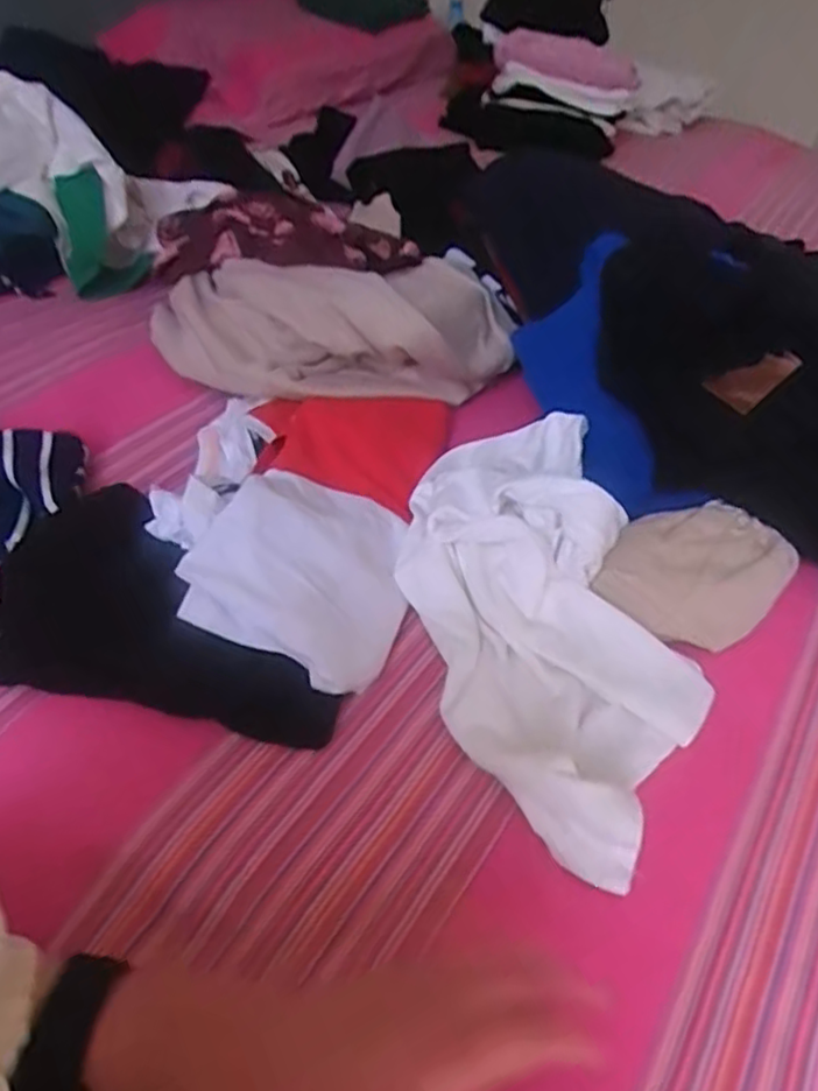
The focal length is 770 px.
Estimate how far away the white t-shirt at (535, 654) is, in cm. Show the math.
Edge pixels: (429, 470), (628, 890)
Actual size: about 33.3 cm
Size in the image = sqrt((628 - 429)^2 + (890 - 470)^2) = 465 px
Depth = focal length * actual size / size in the image = 770 * 33.3 / 465 = 55.1 cm
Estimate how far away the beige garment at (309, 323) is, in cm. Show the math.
Edge pixels: (149, 320), (512, 332)
Actual size: about 37.4 cm
Size in the image = sqrt((512 - 149)^2 + (332 - 320)^2) = 363 px
Depth = focal length * actual size / size in the image = 770 * 37.4 / 363 = 79.3 cm
